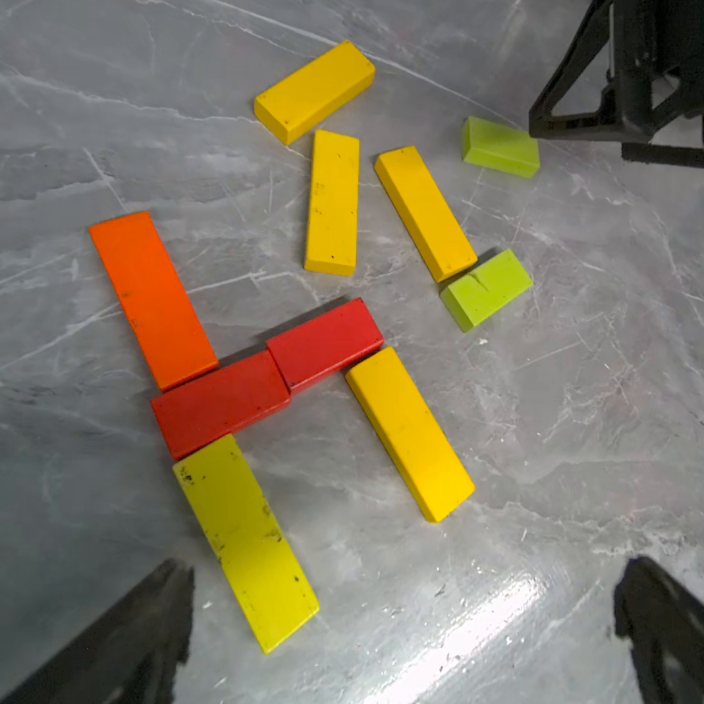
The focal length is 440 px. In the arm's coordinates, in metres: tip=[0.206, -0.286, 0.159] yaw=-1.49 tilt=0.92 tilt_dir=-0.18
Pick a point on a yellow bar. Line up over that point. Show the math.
Yellow bar: at (276, 599)
Spot straight below the gripper: (320, 553)
Offset right in the image ≈ -0.020 m
Offset up in the image ≈ -0.017 m
Image right, in the arm's axes = (cos(yaw), sin(yaw)) = (cos(-1.49), sin(-1.49)) = (0.081, -0.997)
Image up, in the arm's axes = (-sin(yaw), cos(yaw)) = (0.997, 0.081)
Move = offset right * image right + offset up * image up = -0.020 * (0.081, -0.997) + (-0.017) * (0.997, 0.081) = (-0.019, 0.019) m
New position = tip + move = (0.206, -0.286) + (-0.019, 0.019) = (0.187, -0.267) m
Length of the move = sqrt((-0.019)^2 + 0.019^2) = 0.027 m
Lined up before the move (within 0.02 m)? 0.027 >= 0.02, so no
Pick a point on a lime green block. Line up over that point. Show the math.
Lime green block: at (500, 147)
Spot straight below the gripper: (320, 553)
Offset right in the image ≈ 0.112 m
Offset up in the image ≈ 0.264 m
Image right, in the arm's axes = (cos(yaw), sin(yaw)) = (cos(-1.49), sin(-1.49)) = (0.081, -0.997)
Image up, in the arm's axes = (-sin(yaw), cos(yaw)) = (0.997, 0.081)
Move = offset right * image right + offset up * image up = 0.112 * (0.081, -0.997) + 0.264 * (0.997, 0.081) = (0.272, -0.090) m
New position = tip + move = (0.206, -0.286) + (0.272, -0.090) = (0.478, -0.376) m
Length of the move = sqrt(0.272^2 + (-0.090)^2) = 0.287 m
Lined up before the move (within 0.02 m)? 0.287 >= 0.02, so no
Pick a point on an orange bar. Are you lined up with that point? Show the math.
Orange bar: at (158, 308)
Spot straight below the gripper: (320, 553)
Offset right in the image ≈ -0.093 m
Offset up in the image ≈ 0.107 m
Image right, in the arm's axes = (cos(yaw), sin(yaw)) = (cos(-1.49), sin(-1.49)) = (0.081, -0.997)
Image up, in the arm's axes = (-sin(yaw), cos(yaw)) = (0.997, 0.081)
Move = offset right * image right + offset up * image up = -0.093 * (0.081, -0.997) + 0.107 * (0.997, 0.081) = (0.099, 0.101) m
New position = tip + move = (0.206, -0.286) + (0.099, 0.101) = (0.305, -0.185) m
Length of the move = sqrt(0.099^2 + 0.101^2) = 0.141 m
Lined up (within 0.02 m)? 0.141 >= 0.02, so no
